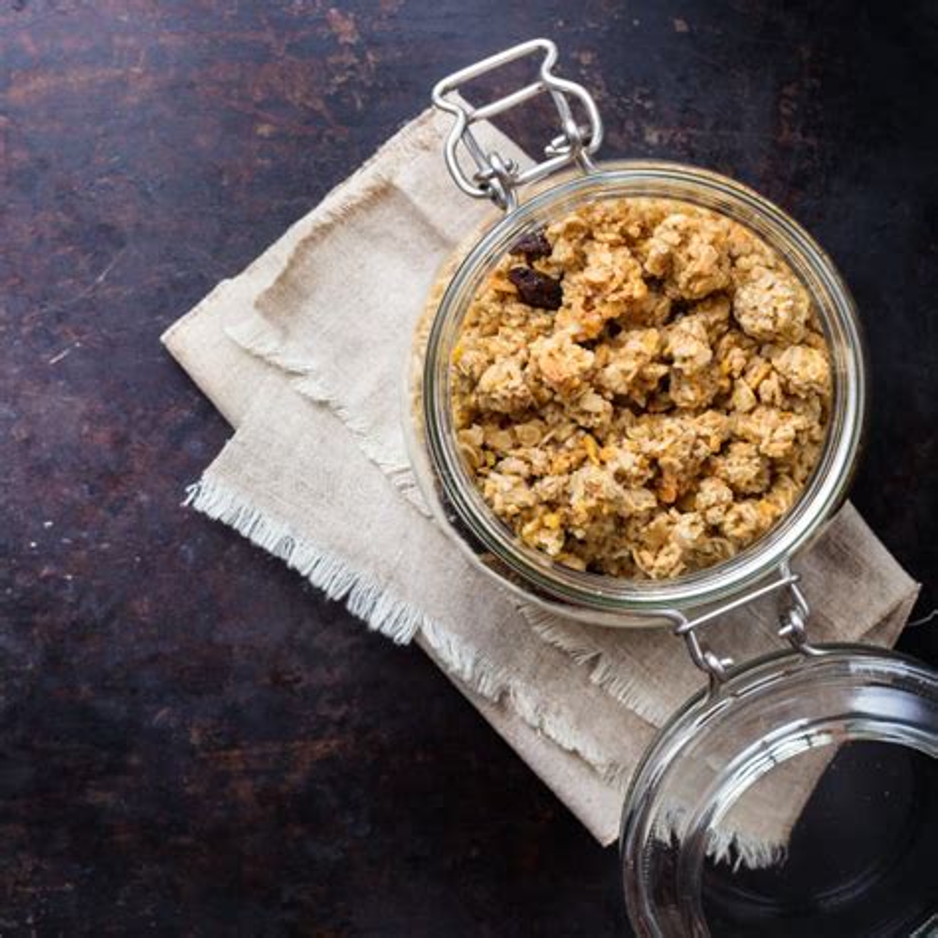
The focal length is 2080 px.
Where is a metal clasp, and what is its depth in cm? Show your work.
Pixel: (491, 163)
Edges: (446, 155), (590, 95)
Size in pixels = √((590 − 446)² + (155 − 95)²) = 156 px
Actual size ≈ 3.6 cm
Depth = focal length × actual size ÷ size in pixels = 2080 × 3.6 ÷ 156 = 48.0 cm
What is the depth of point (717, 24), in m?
0.558
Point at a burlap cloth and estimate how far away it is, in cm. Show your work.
Pixel: (378, 529)
Edges: (236, 280), (782, 844)
Size in pixels = √((782 − 236)² + (844 − 280)²) = 785 px
Actual size ≈ 20.5 cm
Depth = focal length × actual size ÷ size in pixels = 2080 × 20.5 ÷ 785 = 54.3 cm
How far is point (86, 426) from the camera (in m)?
0.558
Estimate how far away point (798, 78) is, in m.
0.559
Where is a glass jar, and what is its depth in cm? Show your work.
Pixel: (442, 432)
Edges: (549, 44), (632, 622)
Size in pixels = √((632 − 549)² + (622 − 44)²) = 584 px
Actual size ≈ 13.3 cm
Depth = focal length × actual size ÷ size in pixels = 2080 × 13.3 ÷ 584 = 47.4 cm
